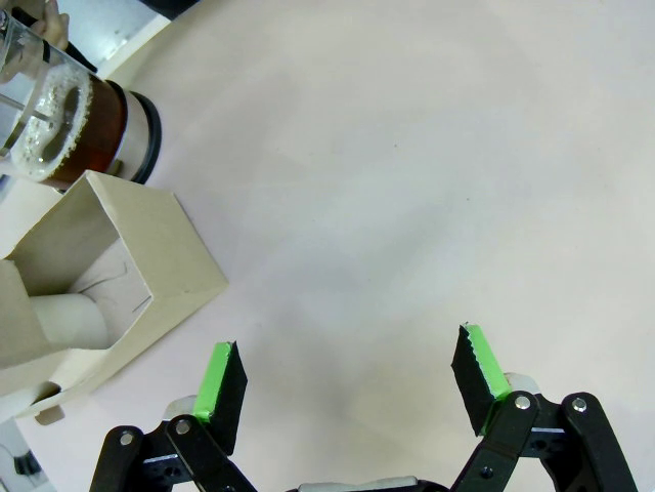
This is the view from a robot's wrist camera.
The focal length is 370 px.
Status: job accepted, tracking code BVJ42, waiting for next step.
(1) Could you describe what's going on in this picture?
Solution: A black gripper with bright green pads reaches in from the bottom over a mostly empty pale surface. On the left is an open cardboard container with something white and rounded inside, and above it is a clear vessel holding a foamy reddish-brown liquid. Part of a person's hand shows in the top left corner.
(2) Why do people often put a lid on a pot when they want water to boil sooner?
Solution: A lid traps heat and steam, so the water warms up faster.
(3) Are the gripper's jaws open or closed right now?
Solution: The gripper is open.
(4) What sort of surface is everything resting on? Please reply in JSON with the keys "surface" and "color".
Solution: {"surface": "flat tabletop", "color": "off-white"}
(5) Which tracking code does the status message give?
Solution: The tracking code is BVJ42.
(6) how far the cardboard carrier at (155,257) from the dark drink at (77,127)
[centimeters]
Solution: 10.7
